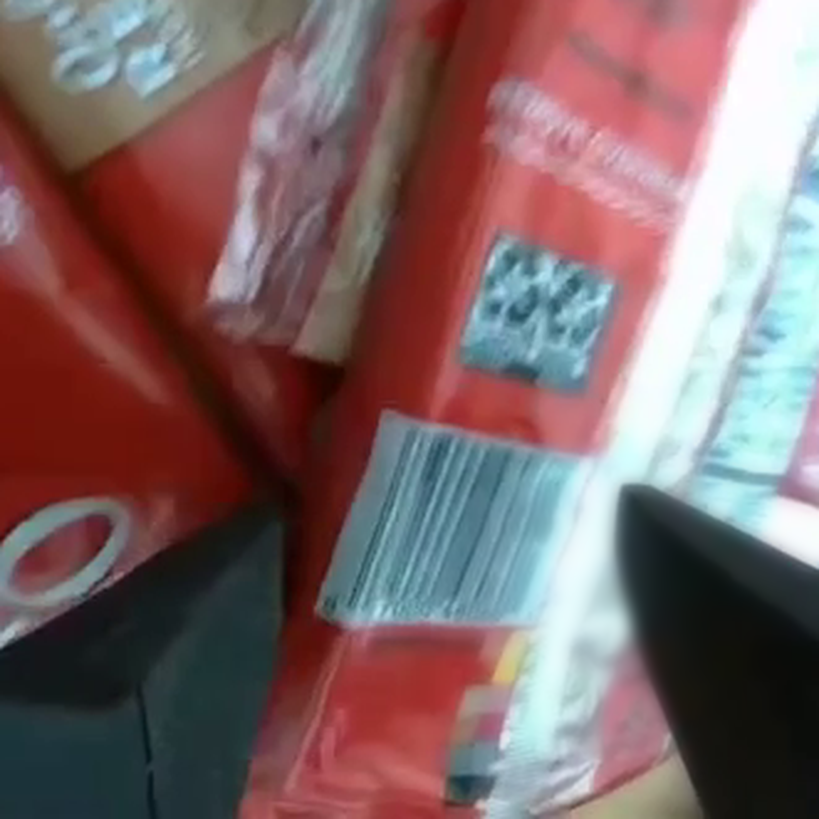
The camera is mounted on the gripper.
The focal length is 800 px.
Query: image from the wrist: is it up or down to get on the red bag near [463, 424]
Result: Up.
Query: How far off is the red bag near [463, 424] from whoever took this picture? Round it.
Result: 4 inches.
